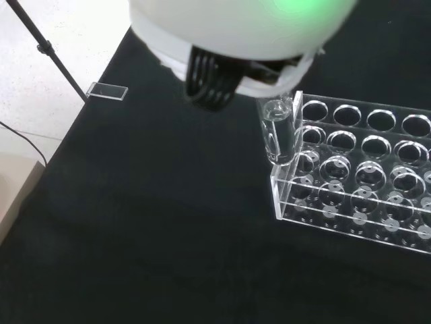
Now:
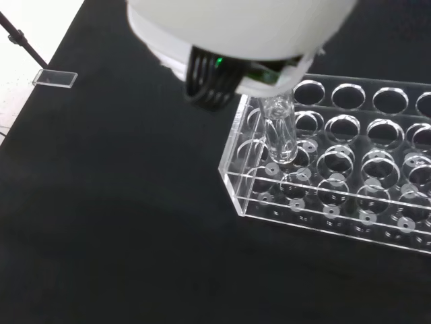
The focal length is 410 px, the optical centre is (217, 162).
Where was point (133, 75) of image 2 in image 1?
[178, 92]
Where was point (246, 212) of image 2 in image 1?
[283, 216]
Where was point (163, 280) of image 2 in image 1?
[209, 271]
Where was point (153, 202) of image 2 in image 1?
[199, 203]
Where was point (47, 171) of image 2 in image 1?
[103, 173]
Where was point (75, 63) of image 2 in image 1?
[125, 78]
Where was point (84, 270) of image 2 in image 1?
[139, 260]
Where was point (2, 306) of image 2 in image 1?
[64, 290]
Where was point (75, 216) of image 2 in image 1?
[129, 213]
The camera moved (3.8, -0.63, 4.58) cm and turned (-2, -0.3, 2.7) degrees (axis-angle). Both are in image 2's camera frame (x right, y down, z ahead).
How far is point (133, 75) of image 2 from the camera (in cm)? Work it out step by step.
Match in image 1: (178, 92)
Lens distortion: small
Corrected for the turn = (178, 92) rotated by (2, 0.3, -2.7) degrees = (176, 79)
Shift in x = 176 - 133 = 43 px
Pixels from centre = 176 - 217 = -41 px
Depth = (focal length * move right - pixels from centre * move ahead) / shift = (410 * 3.8 - (-41) * 4.58) / 43 = (1558 - (-187.78)) / 43 = 1745.78 / 43 = 40.6 cm
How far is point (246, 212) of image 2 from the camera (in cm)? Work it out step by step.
Match in image 1: (283, 216)
Lens distortion: small
Corrected for the turn = (283, 216) rotated by (2, 0.3, -2.7) degrees = (287, 198)
Shift in x = 287 - 246 = 41 px
Pixels from centre = 287 - 217 = 70 px
Depth = (focal length * move right - pixels from centre * move ahead) / shift = (410 * 3.8 - 70 * 4.58) / 41 = (1558 - 320.6) / 41 = 1237.4 / 41 = 30.2 cm
